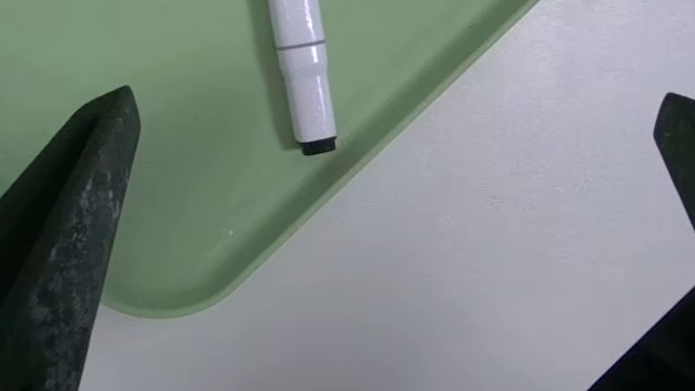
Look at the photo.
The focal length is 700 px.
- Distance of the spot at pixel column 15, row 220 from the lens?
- 8.9 cm
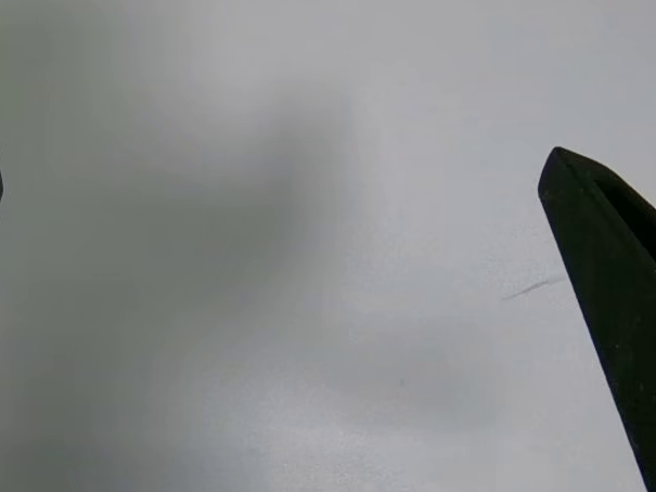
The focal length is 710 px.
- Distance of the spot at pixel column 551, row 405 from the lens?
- 24.9 cm
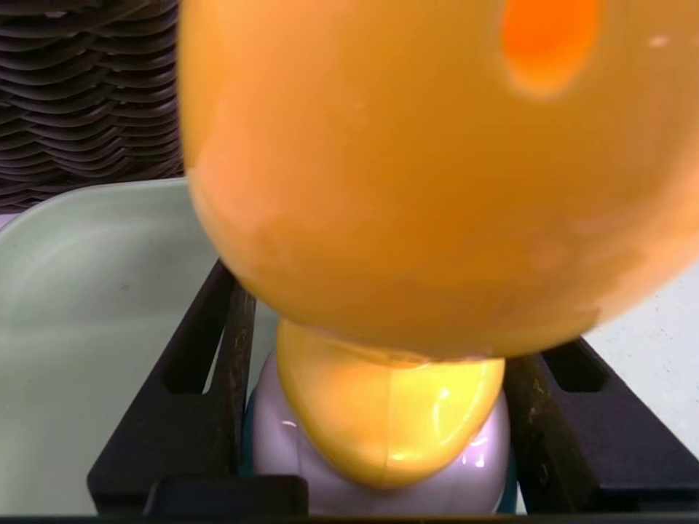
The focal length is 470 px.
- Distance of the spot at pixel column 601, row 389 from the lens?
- 8.9 cm
